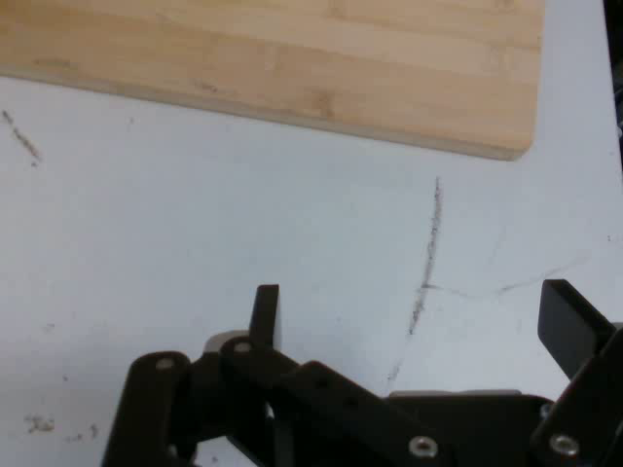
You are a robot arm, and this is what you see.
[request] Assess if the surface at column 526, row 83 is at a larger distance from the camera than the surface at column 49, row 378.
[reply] Yes
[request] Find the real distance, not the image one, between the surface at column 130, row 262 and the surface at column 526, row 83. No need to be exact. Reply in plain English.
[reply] Roughly 27 cm in a straight line.
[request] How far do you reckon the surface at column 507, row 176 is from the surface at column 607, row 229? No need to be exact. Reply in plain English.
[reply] It's about 7 cm.
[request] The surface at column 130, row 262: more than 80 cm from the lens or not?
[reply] No
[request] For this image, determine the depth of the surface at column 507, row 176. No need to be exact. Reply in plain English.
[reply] Roughly 37 cm from the viewpoint.
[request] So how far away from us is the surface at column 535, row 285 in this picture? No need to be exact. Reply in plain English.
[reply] The surface at column 535, row 285 sits about 36 cm away.
